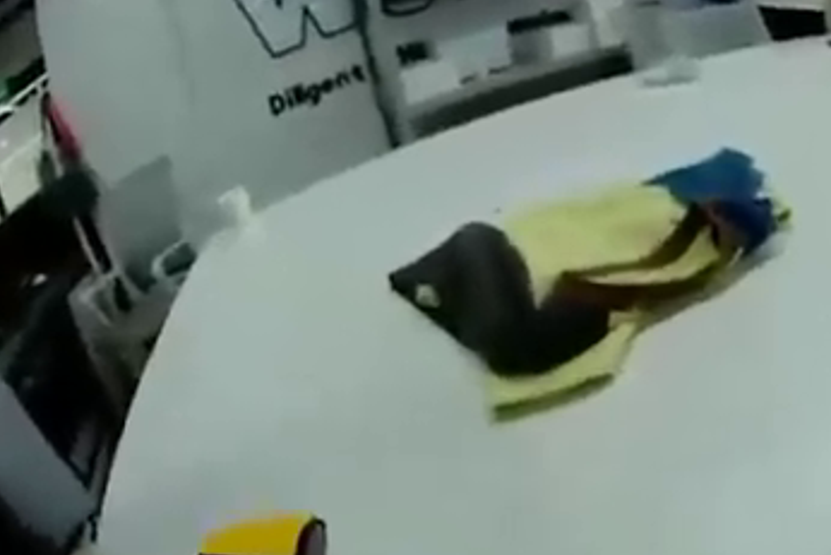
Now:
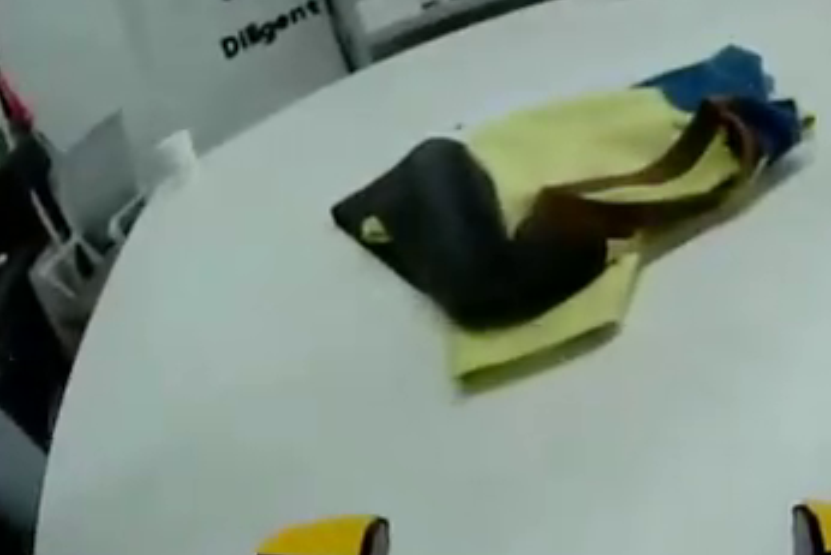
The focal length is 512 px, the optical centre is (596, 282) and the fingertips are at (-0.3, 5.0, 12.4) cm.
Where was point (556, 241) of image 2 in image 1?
[570, 312]
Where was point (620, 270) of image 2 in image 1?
[618, 335]
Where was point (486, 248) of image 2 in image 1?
[518, 315]
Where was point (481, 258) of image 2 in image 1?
[513, 322]
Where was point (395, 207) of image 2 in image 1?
[444, 279]
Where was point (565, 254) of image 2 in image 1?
[576, 322]
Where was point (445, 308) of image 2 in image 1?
[483, 359]
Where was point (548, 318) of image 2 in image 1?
[562, 370]
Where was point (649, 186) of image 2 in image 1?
[644, 271]
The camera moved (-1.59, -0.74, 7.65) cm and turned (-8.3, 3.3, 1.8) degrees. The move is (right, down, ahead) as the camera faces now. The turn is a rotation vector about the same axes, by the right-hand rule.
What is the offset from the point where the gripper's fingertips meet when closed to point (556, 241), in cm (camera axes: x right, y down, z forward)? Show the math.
In image 1: (570, 312)
Lens distortion: small
Corrected for the turn = (570, 312) rotated by (8.3, -3.3, -1.8) degrees = (540, 239)
Parallax in x = 540 − 556 = -16 px
Pixels from centre = 540 − 596 = -56 px
Depth = (focal length × move right − pixels from centre × move ahead) / parallax = (512 × (-1.59) − (-56) × 7.65) / (-16) = (-814.08 − (-428.4)) / (-16) = -385.68 / (-16) = 24.1 cm
Right of the camera = (x − centre x) × depth / focal length = (556 − 596) × 24.1 / 512 = -1.9 cm
Down from the camera = (y − centre y) × depth / focal length = (241 − 282) × 24.1 / 512 = -1.9 cm
Offset = (right, down, depth) − fingertips = (-1.9, -1.9, 24.1) − (-0.3, 5.0, 12.4) = (-1.6, -6.9, 11.7) cm
Would closing now pinch that exact spot? no
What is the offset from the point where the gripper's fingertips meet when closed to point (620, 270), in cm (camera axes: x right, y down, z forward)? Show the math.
In image 1: (618, 335)
Lens distortion: small
Corrected for the turn = (618, 335) rotated by (8.3, -3.3, -1.8) degrees = (589, 260)
Parallax in x = 589 − 620 = -31 px
Pixels from centre = 589 − 596 = -7 px
Depth = (focal length × move right − pixels from centre × move ahead) / parallax = (512 × (-1.59) − (-7) × 7.65) / (-31) = (-814.08 − (-53.55)) / (-31) = -760.53 / (-31) = 24.5 cm
Right of the camera = (x − centre x) × depth / focal length = (620 − 596) × 24.5 / 512 = 1.1 cm
Down from the camera = (y − centre y) × depth / focal length = (270 − 282) × 24.5 / 512 = -0.6 cm
Offset = (right, down, depth) − fingertips = (1.1, -0.6, 24.5) − (-0.3, 5.0, 12.4) = (1.4, -5.6, 12.1) cm
Would closing now pinch that exact spot? no
